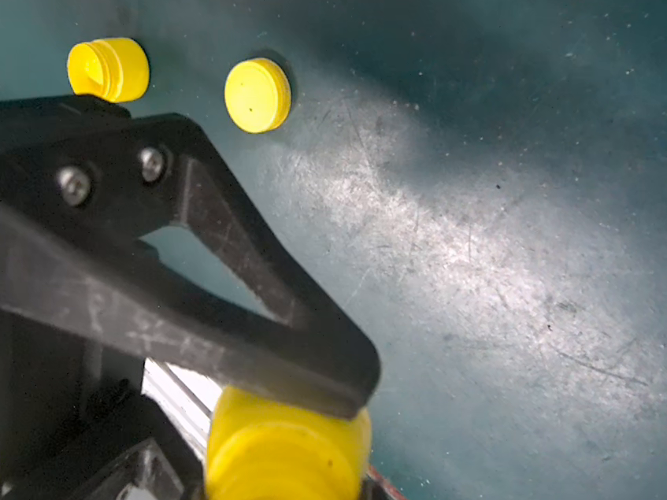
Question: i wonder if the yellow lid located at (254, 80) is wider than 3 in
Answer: No.

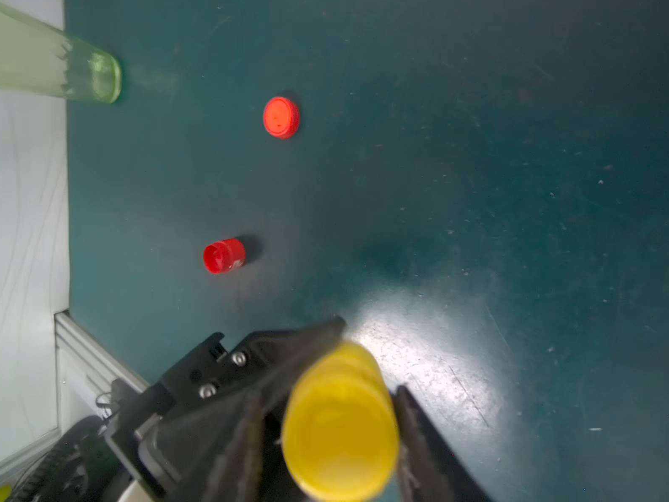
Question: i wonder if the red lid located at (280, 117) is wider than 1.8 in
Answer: No.

